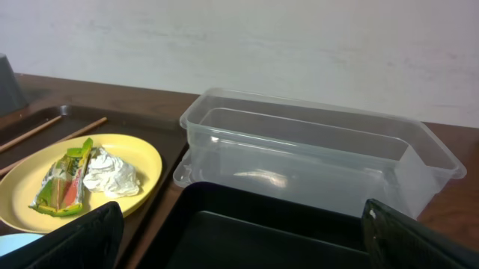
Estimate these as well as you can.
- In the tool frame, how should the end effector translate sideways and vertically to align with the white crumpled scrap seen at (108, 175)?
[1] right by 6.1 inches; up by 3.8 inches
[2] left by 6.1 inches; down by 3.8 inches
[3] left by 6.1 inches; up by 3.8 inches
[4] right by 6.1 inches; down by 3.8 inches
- 2
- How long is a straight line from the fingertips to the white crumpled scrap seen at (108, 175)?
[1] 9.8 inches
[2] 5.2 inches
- 1
